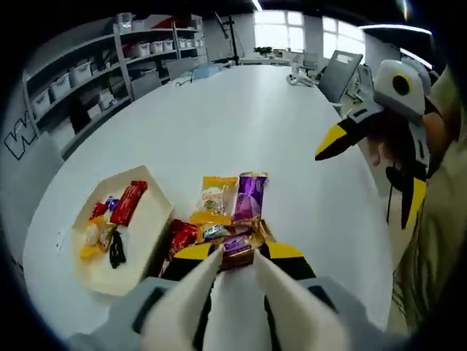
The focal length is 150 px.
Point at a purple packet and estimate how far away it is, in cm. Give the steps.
Pixel: (249, 205)
Opposite edges: (237, 196), (262, 200)
Span in pixels = sqrt((262 - 237)^2 + (200 - 196)^2) = 25 px
Physical span: about 2.9 cm
Depth = focal length * physical span / span in pixels = 150 * 2.9 / 25 = 17.4 cm
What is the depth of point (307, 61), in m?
3.04
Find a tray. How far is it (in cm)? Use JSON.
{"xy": [143, 237], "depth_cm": 15.7}
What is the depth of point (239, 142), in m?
0.28
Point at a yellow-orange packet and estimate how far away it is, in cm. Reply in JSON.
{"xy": [213, 210], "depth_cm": 16.8}
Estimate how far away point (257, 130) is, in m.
0.30
